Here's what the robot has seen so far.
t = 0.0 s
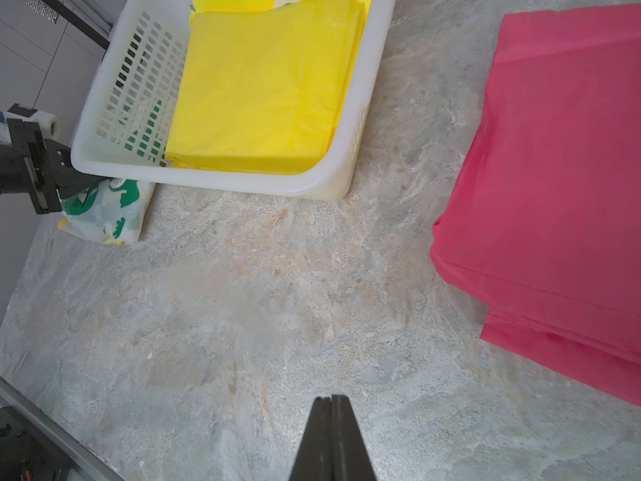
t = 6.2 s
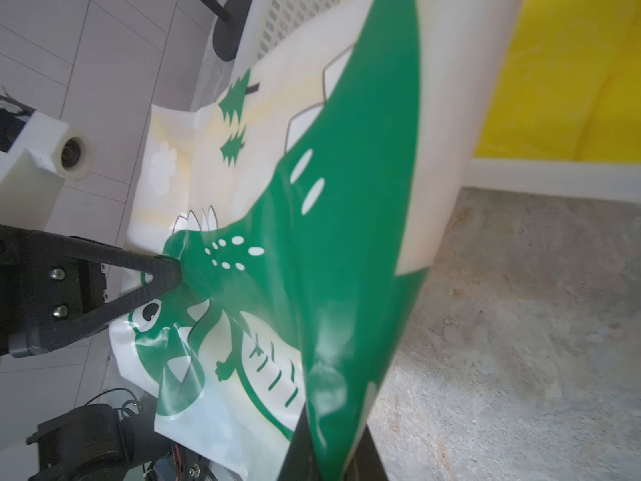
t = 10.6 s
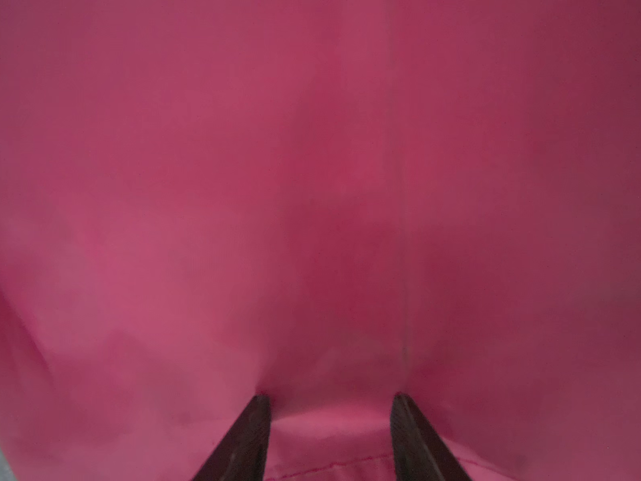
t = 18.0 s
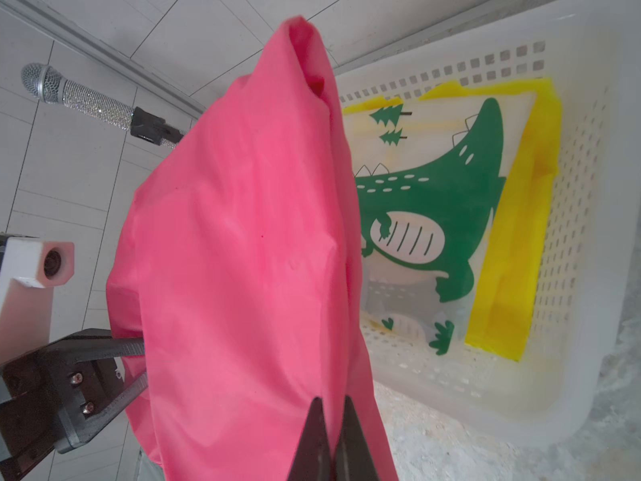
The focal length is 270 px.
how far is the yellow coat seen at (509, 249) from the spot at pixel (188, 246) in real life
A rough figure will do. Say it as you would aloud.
twenty-five centimetres
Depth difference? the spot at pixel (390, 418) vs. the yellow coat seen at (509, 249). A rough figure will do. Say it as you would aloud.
eight centimetres
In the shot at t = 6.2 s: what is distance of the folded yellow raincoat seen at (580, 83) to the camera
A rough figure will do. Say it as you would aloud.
seventeen centimetres
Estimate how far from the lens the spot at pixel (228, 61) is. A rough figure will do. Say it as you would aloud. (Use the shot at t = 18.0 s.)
fifty-four centimetres
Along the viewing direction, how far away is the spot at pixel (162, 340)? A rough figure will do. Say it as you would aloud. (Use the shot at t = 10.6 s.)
nine centimetres
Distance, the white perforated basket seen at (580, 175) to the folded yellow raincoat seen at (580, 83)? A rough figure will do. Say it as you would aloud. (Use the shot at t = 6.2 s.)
eleven centimetres
